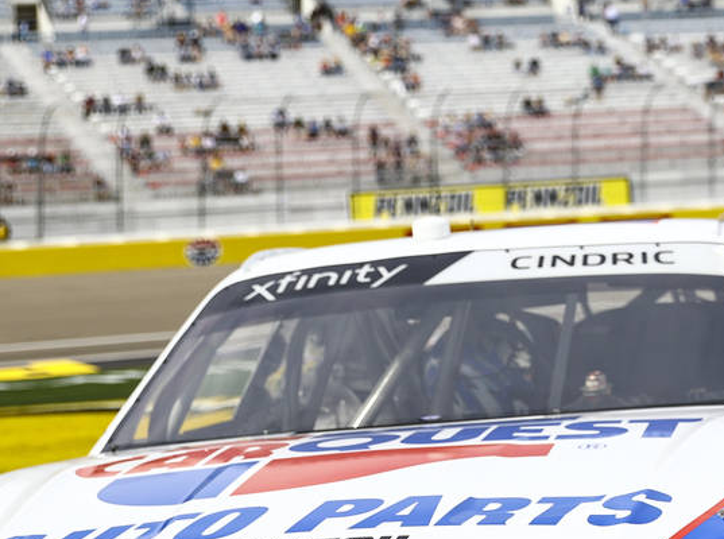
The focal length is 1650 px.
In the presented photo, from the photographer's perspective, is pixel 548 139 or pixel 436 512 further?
pixel 548 139

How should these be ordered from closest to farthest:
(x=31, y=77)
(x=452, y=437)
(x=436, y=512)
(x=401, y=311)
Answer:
(x=436, y=512)
(x=452, y=437)
(x=401, y=311)
(x=31, y=77)

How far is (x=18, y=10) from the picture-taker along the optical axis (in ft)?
145

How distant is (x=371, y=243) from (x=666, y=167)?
1086 inches

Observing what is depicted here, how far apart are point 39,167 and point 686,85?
1703 centimetres

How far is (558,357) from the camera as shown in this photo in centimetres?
410

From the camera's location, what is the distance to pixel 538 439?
343 cm

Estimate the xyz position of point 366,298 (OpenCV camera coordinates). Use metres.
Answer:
(0.01, 0.07, 4.29)

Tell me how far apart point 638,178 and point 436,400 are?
91.2ft

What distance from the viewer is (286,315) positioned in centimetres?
434

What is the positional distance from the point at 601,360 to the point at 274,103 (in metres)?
28.5

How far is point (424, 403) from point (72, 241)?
23.5m

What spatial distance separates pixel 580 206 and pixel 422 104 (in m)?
9.50

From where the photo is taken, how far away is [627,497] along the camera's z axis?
2.95m

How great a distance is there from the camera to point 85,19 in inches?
1691

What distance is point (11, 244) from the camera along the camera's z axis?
88.4ft

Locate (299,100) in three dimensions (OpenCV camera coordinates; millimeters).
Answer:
(-1183, -3234, 31621)

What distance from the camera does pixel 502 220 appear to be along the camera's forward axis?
85.7ft

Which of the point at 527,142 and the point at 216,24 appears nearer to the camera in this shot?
the point at 527,142

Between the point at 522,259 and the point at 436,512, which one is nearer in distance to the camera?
the point at 436,512

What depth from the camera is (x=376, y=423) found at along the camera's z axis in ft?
12.8

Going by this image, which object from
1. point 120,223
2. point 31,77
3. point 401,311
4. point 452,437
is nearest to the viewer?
point 452,437

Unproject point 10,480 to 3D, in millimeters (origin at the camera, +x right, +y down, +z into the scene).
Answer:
(-781, 468, 3818)
